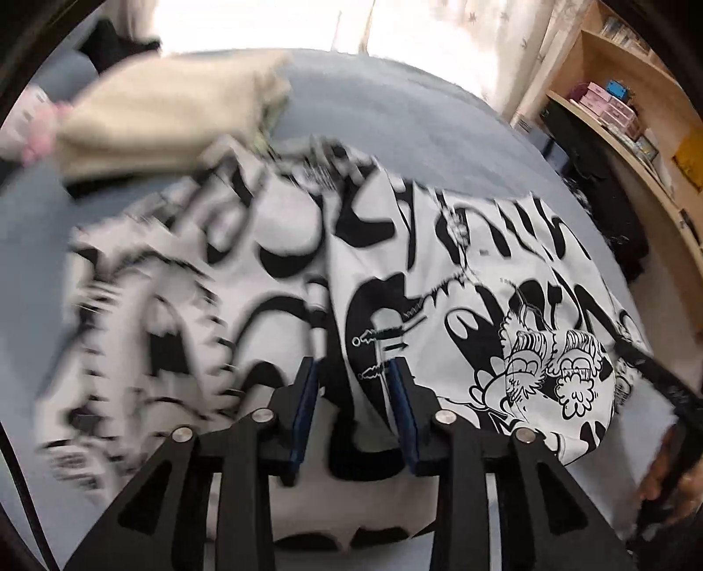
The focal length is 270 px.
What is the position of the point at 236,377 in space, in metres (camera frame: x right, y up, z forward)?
(-0.061, -0.043, 0.133)

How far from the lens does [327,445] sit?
0.125 meters

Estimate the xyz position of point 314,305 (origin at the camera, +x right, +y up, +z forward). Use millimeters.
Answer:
(-21, -5, 162)

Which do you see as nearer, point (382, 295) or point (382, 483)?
point (382, 483)

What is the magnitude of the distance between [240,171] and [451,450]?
0.732 feet

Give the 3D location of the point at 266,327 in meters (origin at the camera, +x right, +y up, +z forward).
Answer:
(-0.048, -0.018, 0.152)

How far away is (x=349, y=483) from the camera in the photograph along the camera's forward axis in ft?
0.382

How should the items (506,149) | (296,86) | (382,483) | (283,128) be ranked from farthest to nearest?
(506,149), (296,86), (283,128), (382,483)

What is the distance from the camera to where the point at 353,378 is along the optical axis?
13.8cm

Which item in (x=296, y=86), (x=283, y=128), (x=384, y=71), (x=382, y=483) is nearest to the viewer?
(x=382, y=483)

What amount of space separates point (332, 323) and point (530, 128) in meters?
1.432

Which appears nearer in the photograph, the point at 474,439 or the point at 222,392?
the point at 474,439

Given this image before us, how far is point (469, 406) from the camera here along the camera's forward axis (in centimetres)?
14.6

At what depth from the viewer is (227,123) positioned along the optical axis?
7.19 inches

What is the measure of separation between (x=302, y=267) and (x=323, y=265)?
1.4 centimetres

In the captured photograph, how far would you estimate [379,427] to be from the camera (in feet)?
0.441

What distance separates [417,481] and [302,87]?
0.573 metres

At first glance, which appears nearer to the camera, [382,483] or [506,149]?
[382,483]

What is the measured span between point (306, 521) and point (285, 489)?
21 mm

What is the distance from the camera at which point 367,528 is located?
10.3 cm

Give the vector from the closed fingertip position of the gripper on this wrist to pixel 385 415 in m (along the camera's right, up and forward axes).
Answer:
(0.019, -0.028, 0.004)

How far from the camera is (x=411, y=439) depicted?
0.073 m

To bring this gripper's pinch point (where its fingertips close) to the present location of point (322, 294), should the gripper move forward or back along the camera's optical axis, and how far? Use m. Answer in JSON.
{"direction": "forward", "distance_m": 0.035}

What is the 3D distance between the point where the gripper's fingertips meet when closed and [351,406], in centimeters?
2.4

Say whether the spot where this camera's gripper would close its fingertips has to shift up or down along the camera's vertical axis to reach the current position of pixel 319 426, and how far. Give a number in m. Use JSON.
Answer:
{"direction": "down", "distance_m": 0.032}

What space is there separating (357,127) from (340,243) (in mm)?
250

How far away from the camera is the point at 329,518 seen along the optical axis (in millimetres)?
104
